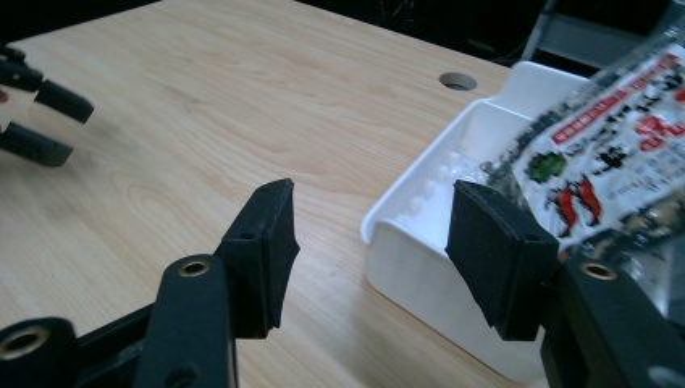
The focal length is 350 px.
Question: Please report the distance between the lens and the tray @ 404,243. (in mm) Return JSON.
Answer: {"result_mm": 199}

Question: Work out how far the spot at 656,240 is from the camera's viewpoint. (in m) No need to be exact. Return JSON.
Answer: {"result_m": 0.16}

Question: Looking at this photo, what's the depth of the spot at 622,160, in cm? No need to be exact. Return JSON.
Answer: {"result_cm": 19}

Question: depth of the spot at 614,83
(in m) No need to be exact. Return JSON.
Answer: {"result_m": 0.23}

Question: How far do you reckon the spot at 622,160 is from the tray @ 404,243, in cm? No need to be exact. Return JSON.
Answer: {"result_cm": 13}

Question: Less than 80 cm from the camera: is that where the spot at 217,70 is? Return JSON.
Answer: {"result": true}

